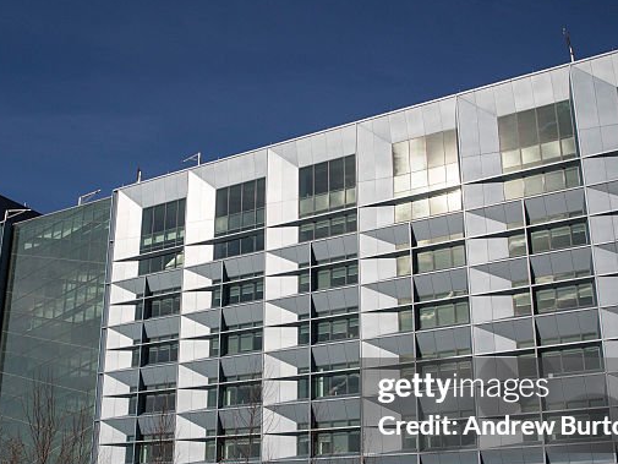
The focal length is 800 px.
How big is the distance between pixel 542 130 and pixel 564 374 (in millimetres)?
14847

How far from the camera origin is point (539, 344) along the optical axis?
46316 millimetres

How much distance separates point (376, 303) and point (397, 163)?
9.58 metres

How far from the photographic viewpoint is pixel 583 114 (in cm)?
4932

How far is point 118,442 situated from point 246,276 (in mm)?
15674

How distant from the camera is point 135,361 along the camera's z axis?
58903 millimetres

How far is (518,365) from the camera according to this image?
4651cm

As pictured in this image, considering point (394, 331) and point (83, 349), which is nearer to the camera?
point (394, 331)

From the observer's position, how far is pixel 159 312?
59.6m

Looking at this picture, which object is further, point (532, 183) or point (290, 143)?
point (290, 143)

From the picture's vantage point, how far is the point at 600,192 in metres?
47.4

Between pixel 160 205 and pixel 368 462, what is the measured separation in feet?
87.0

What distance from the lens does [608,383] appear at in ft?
145

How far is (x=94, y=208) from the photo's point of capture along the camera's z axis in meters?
66.3

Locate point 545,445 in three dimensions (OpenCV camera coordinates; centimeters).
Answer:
(1298, 1181, 4492)

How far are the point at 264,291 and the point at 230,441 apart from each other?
34.4ft

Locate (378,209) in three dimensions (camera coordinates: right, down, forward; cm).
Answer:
(455, -142, 5362)

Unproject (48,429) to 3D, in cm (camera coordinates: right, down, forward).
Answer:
(-1328, 1005, 3925)

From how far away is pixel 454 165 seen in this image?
52.1 metres

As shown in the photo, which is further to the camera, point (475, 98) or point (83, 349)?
point (83, 349)

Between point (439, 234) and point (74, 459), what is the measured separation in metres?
31.7
